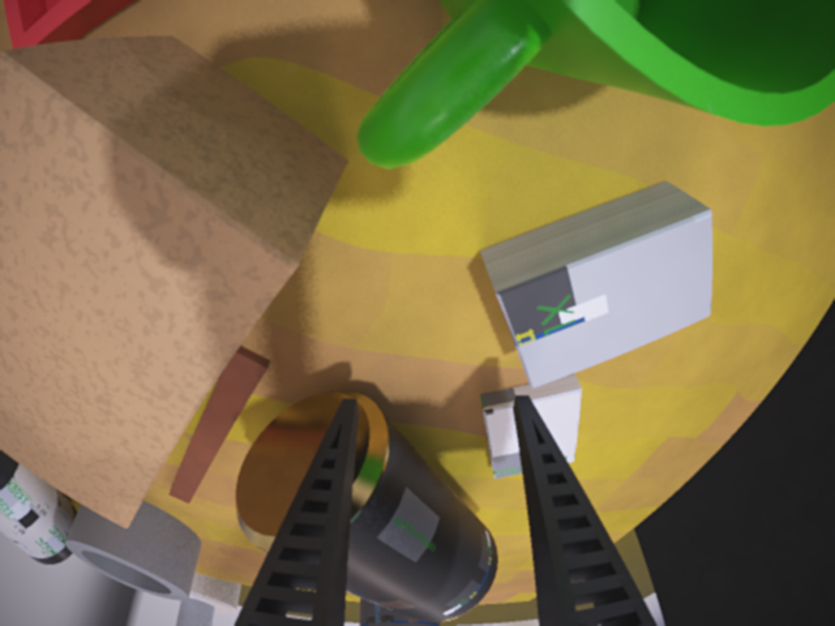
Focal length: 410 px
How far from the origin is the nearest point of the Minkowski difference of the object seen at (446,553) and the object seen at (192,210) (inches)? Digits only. 1.2
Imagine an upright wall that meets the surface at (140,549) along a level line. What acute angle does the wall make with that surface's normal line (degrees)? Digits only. 90
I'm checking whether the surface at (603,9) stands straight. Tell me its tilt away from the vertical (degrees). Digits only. 90
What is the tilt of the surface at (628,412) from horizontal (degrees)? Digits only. 0
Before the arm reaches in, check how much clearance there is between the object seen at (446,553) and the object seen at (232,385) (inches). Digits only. 0.5
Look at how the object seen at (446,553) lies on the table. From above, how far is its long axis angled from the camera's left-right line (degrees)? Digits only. 64
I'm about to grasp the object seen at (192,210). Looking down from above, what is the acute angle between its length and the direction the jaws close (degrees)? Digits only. 47
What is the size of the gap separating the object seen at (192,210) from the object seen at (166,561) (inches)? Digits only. 4.9
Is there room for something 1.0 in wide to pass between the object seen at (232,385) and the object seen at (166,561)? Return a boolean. true
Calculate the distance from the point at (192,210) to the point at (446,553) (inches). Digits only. 5.7
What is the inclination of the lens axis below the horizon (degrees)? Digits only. 55
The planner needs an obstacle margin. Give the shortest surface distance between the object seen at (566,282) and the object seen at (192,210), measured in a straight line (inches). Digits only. 1.8
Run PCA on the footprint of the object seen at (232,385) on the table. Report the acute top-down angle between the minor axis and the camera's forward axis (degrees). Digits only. 54
